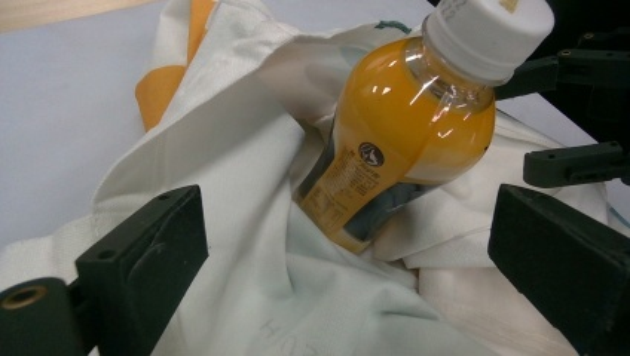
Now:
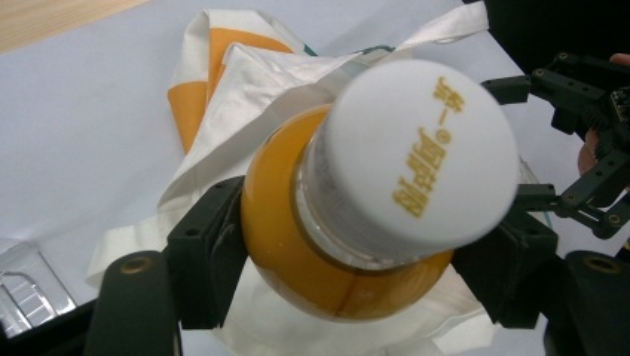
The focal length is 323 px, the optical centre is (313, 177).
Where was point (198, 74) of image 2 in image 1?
[174, 58]
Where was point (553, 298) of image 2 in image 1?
on the gripper
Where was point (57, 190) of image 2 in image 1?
out of view
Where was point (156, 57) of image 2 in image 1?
[126, 61]
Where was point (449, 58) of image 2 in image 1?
hidden
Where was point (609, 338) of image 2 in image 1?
on the gripper
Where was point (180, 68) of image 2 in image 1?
[152, 54]
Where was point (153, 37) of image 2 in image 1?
[124, 42]
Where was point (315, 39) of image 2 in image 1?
hidden
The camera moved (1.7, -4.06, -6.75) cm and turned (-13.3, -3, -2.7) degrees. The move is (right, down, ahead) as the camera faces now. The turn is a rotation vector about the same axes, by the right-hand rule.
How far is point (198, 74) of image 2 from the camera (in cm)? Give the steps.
In image 1: (174, 58)
Lens distortion: small
With the camera's turn undone = (174, 58) rotated by (13.3, 3, 2.7) degrees = (186, -40)
Disparity in y = -40 - 74 = -114 px
Pixels from centre = -40 - 177 = -217 px
Depth = (focal length * move down - pixels from centre * move ahead) / disparity = (323 * (-4.06) - (-217) * (-6.75)) / (-114) = (-1311.38 - 1464.75) / (-114) = -2776.13 / (-114) = 24.4 cm
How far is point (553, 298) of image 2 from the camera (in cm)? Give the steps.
In image 1: it moves with the camera, so can't triangulate
Depth by eye: about 6.8 cm
